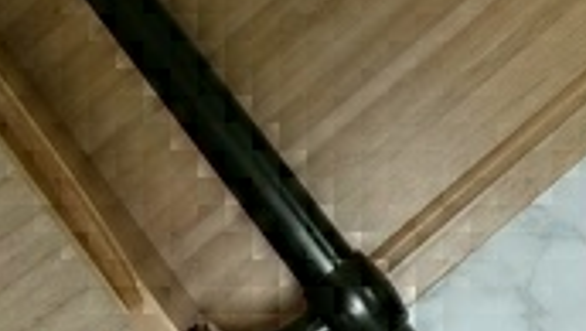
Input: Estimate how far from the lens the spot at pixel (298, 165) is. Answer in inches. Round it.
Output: 17 inches.
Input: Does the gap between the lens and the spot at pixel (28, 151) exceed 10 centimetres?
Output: Yep.
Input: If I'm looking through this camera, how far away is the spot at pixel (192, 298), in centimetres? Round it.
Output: 42 centimetres.
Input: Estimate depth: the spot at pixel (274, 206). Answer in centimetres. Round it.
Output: 36 centimetres.
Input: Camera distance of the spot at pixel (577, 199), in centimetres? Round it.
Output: 43 centimetres.
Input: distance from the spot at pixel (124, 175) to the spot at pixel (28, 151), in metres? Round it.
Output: 0.08 metres.
